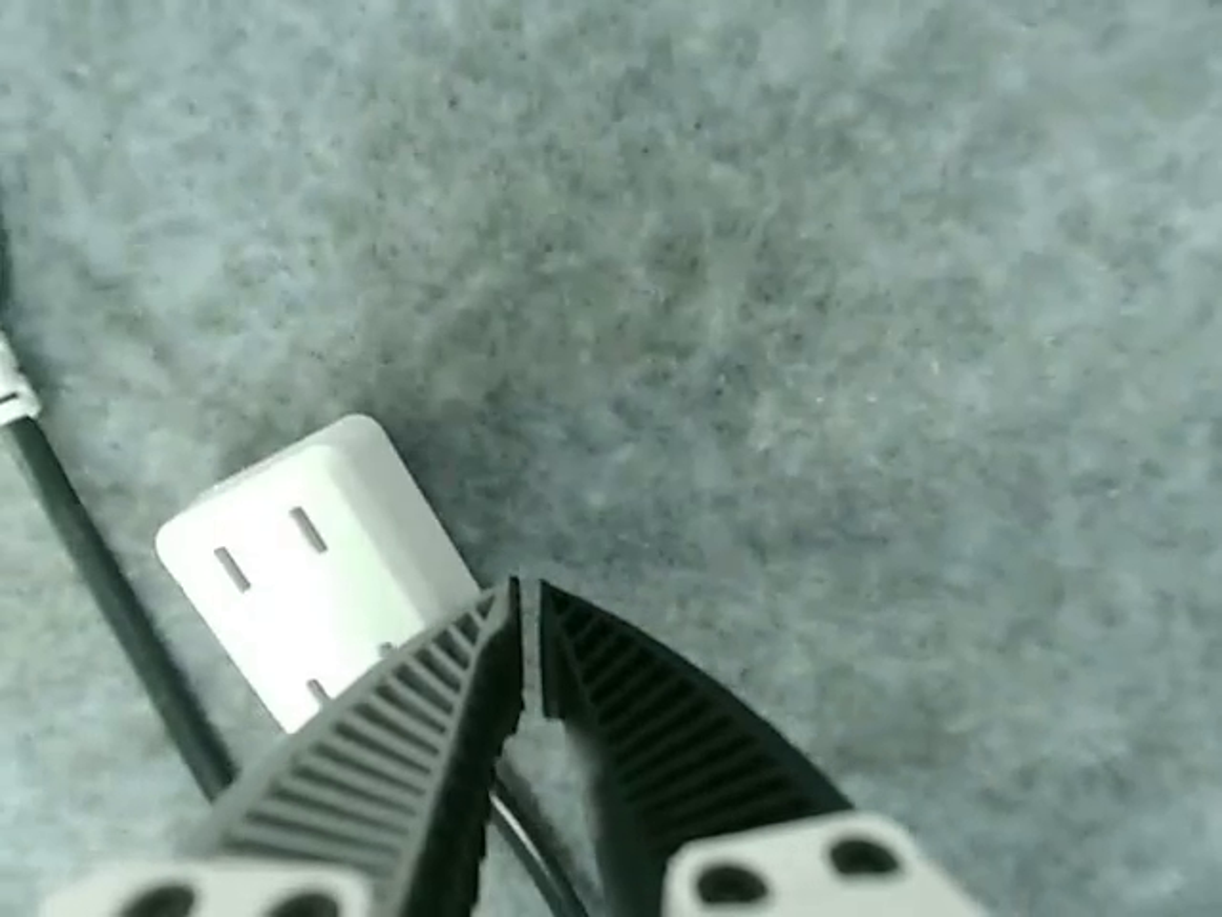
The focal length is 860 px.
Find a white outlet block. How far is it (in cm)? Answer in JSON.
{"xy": [306, 564], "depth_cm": 11.6}
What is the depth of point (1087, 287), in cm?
12.4
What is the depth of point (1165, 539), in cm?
12.9
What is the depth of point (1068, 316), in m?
0.12
